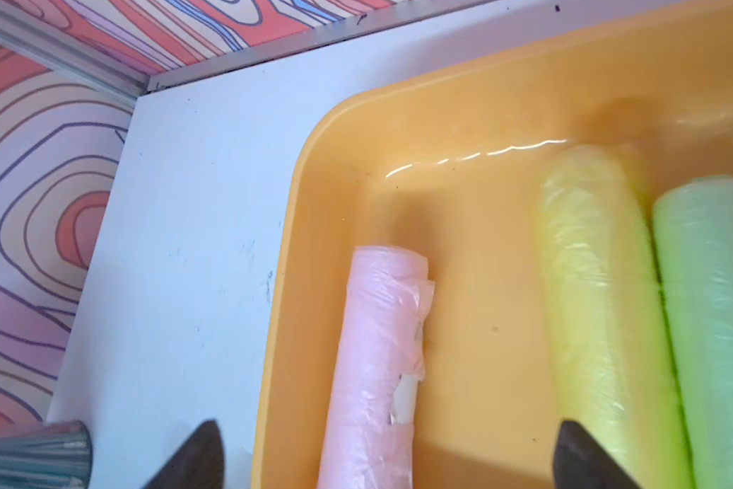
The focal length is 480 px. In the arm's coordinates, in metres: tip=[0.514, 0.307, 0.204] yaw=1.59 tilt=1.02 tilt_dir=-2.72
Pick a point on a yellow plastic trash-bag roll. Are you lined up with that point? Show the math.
Yellow plastic trash-bag roll: at (614, 381)
Going straight down, the gripper lands at: (586, 431)
Error right in the picture ≈ 0.023 m
Error up in the picture ≈ 0.018 m
Picture right, in the arm's axes = (cos(yaw), sin(yaw)) = (cos(1.59), sin(1.59)) = (-0.019, 1.000)
Picture up, in the arm's axes = (-sin(yaw), cos(yaw)) = (-1.000, -0.019)
Move = error right × picture right + error up × picture up = 0.023 × (-0.019, 1.000) + 0.018 × (-1.000, -0.019) = (-0.018, 0.023) m
Target = tip + move = (0.514, 0.307) + (-0.018, 0.023) = (0.496, 0.330) m
Length of the move = √((-0.018)² + 0.023²) = 0.029 m
Lined up (within 0.02 m)? 0.029 ≥ 0.02, so no
